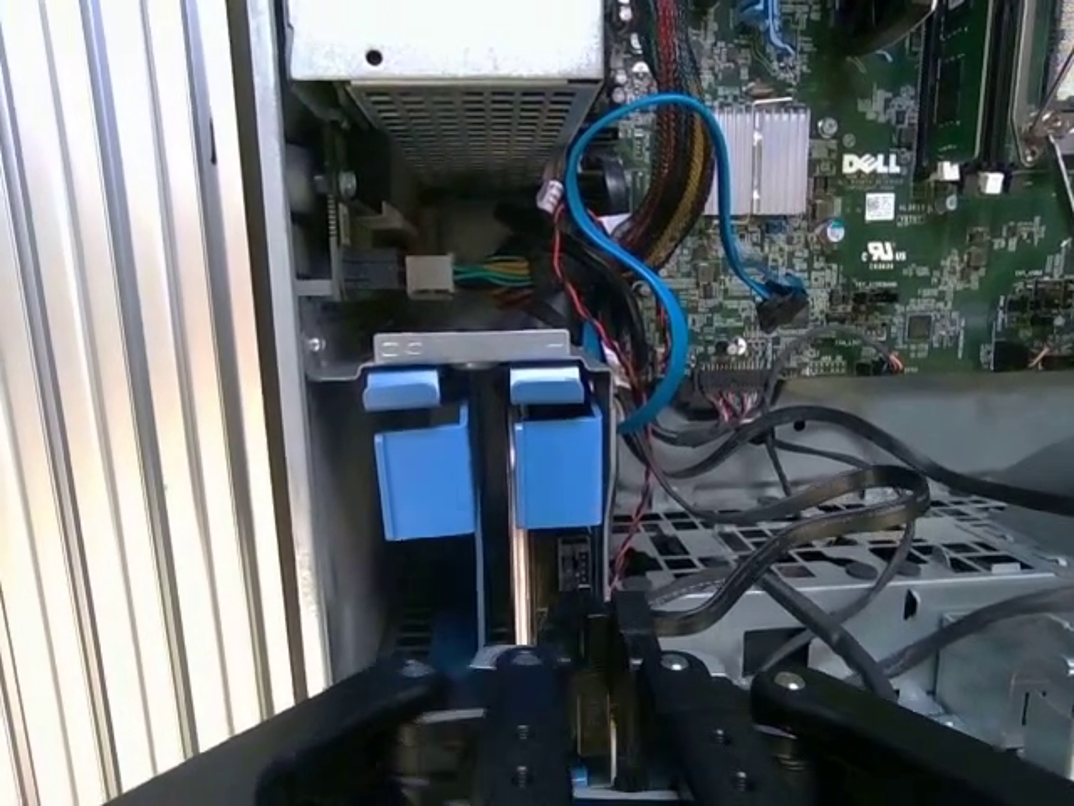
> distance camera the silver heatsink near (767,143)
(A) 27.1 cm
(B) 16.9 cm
(A) 27.1 cm
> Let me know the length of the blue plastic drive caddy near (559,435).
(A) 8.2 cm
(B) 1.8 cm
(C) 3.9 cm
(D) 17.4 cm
(C) 3.9 cm
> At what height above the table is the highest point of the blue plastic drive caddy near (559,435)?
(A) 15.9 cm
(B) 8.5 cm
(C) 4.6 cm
(A) 15.9 cm
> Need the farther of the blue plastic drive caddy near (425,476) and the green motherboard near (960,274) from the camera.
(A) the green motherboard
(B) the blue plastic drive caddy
(A) the green motherboard
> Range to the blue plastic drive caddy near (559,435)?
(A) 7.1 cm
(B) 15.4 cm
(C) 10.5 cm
(B) 15.4 cm
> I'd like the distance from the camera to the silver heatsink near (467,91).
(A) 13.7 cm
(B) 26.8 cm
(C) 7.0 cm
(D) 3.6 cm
(A) 13.7 cm
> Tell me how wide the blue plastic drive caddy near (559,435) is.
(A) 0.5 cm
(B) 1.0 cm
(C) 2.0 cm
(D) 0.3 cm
(C) 2.0 cm
